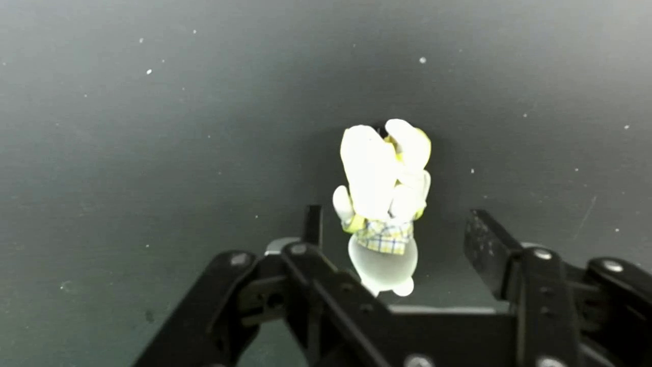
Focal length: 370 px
- I need the actual distance from the spot at pixel (280, 150) to the spot at pixel (383, 59), not the on-screen one. Answer in inches. Number only.
= 2.6
- Report the depth value at the spot at pixel (516, 31). Answer in inches. Number only.
= 6.3
- At which pixel can you see the figurine, and how far away, in inches?
= (375, 179), 6.3 in
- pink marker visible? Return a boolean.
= false
